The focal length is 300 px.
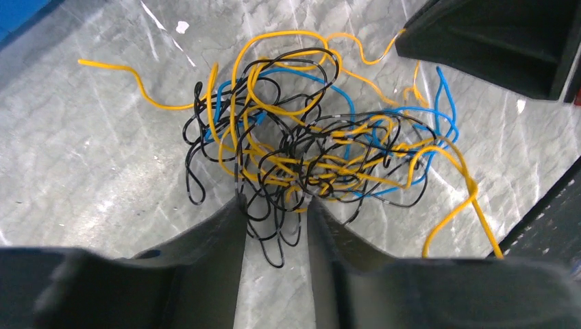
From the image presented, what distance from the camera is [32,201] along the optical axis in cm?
14.9

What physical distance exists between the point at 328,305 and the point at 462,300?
4.5cm

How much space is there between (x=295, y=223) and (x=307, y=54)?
0.337ft

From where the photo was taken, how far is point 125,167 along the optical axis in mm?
159

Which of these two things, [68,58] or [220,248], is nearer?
[220,248]

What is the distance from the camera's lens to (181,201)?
16.7 centimetres

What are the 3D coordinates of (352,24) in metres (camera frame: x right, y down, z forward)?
(0.039, -0.089, 0.185)

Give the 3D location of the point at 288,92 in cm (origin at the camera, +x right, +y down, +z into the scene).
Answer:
(-0.1, -4.5, 17.8)

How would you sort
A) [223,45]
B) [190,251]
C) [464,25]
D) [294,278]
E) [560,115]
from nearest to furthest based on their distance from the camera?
[190,251], [464,25], [223,45], [294,278], [560,115]

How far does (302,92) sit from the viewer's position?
0.180m

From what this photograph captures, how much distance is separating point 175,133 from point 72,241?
0.078 m

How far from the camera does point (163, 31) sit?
159 mm

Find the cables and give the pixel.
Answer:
(307, 144)

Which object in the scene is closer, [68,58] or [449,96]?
[68,58]

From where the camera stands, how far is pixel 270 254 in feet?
0.600

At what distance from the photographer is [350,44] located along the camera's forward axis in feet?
0.609

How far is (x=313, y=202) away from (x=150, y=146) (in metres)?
0.095

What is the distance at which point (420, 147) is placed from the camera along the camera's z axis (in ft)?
0.668
